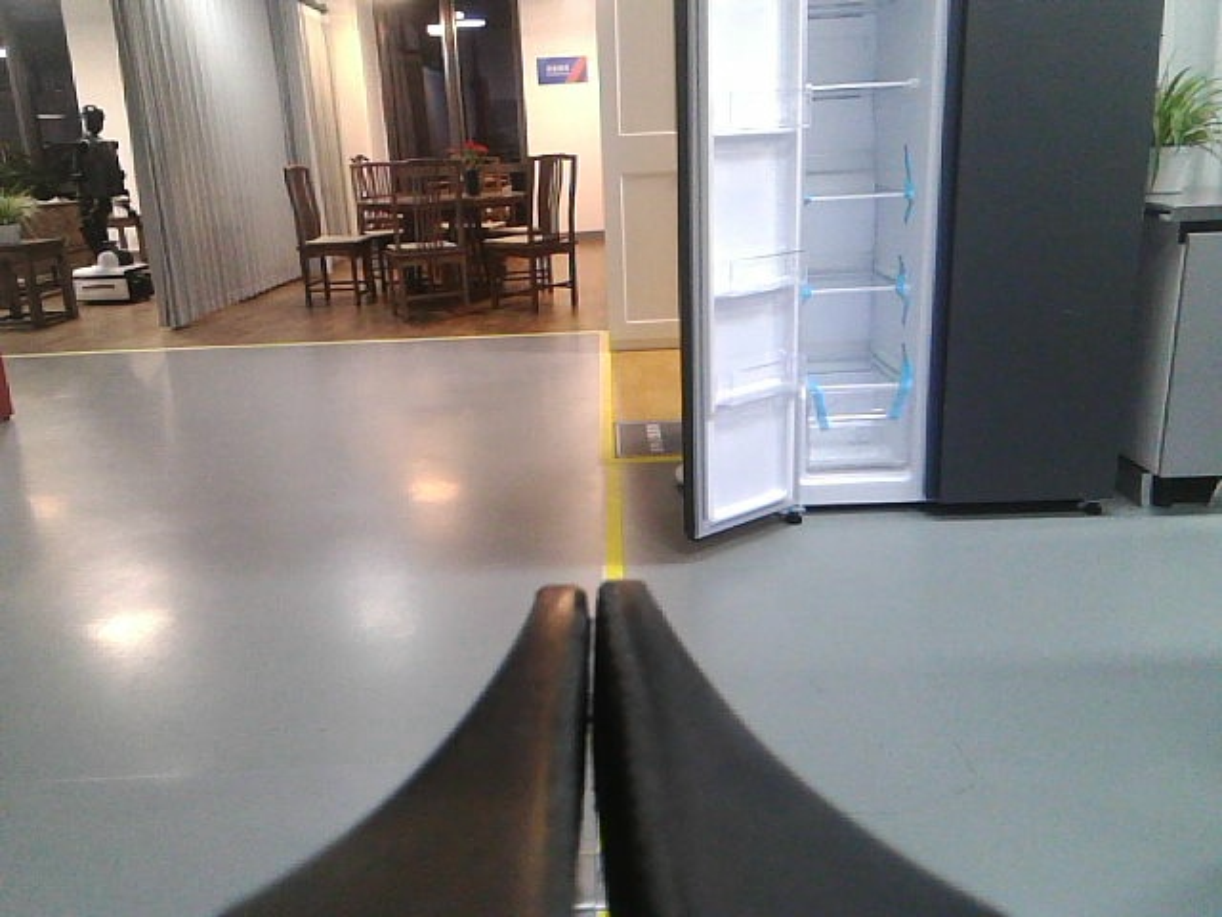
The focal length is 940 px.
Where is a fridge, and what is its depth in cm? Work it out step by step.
Pixel: (1041, 249)
Endpoints: (680, 269), (1135, 269)
Apparent span = 1135 - 680 = 455 px
True span ≈ 115.8 cm
Depth = focal length · true span / apparent span = 940 · 115.8 / 455 = 239.2 cm
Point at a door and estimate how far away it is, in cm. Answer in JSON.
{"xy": [745, 289], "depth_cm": 220.3}
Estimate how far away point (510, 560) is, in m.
2.41
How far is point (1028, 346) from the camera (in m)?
2.43
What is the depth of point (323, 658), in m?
1.99
